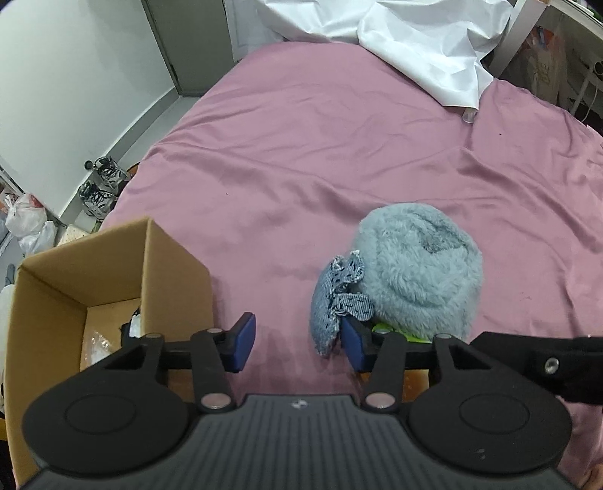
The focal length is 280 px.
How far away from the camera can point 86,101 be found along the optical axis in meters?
0.79

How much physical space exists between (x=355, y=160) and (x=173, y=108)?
1.36 m

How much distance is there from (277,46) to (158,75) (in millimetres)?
1086

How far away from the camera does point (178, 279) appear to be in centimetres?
15.1

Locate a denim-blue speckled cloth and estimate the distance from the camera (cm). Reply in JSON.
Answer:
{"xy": [334, 302], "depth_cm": 15.1}

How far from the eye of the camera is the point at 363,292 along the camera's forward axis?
0.14 metres

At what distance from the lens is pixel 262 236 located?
22.7 centimetres

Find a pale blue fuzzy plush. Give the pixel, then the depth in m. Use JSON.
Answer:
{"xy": [418, 271], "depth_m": 0.128}

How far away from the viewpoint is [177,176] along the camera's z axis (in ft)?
0.91

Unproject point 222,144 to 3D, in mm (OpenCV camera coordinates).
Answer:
(-85, -120, 292)

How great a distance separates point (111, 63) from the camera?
80.7 cm

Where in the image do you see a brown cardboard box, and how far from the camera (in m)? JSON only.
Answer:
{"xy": [94, 287], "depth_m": 0.187}

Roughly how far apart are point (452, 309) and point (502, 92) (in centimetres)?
39.1

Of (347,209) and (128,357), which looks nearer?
(128,357)

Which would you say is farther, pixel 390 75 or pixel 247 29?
pixel 247 29

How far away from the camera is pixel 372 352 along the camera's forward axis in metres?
0.10

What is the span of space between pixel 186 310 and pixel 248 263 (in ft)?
0.25

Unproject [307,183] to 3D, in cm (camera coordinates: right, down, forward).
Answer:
(0.7, -5.8, 23.5)

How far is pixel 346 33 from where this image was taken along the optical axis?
0.38 metres

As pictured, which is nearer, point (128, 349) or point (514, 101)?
point (128, 349)

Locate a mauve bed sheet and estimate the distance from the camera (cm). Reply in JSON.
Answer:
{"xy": [302, 151], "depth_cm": 26.8}
